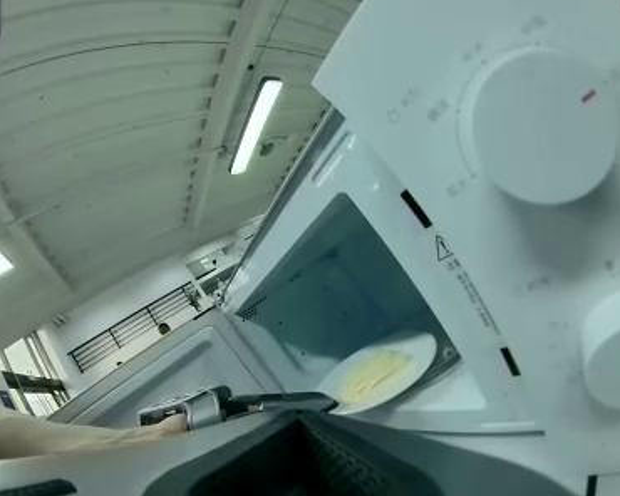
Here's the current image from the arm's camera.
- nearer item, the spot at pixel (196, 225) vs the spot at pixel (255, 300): the spot at pixel (255, 300)
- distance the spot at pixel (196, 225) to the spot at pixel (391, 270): 348 centimetres
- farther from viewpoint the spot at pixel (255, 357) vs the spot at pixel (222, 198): the spot at pixel (222, 198)
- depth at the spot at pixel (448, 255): 12 centimetres
